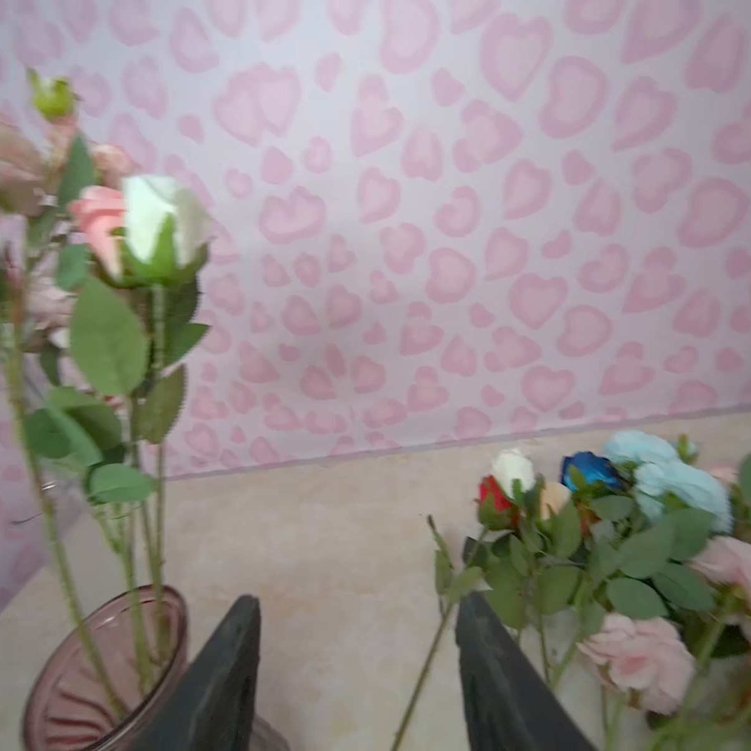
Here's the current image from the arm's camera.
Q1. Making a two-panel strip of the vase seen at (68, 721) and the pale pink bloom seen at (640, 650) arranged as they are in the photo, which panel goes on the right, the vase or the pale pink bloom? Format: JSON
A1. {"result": "the pale pink bloom"}

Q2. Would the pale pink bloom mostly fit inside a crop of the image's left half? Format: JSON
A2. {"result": "no"}

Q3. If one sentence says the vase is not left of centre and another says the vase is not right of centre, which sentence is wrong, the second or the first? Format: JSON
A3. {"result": "the first"}

